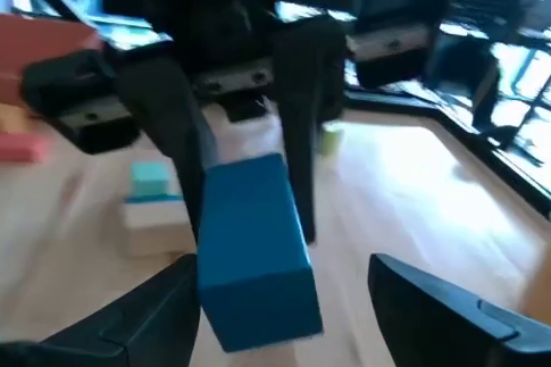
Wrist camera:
The blue block at 257,291 narrower than 15 millimeters?
(a) Yes
(b) No
b
Compared with the orange block at 0,118, is the blue block at 257,291 farther from the camera or closer to it?
(a) farther
(b) closer
b
The orange block at 0,118 is fixed in place; which horizontal direction should the blue block at 257,291 be shifted to reach it?
(a) left
(b) right
a
Is the orange block at 0,118 down or up from the blue block at 257,291, going by the image?
(a) down
(b) up
b
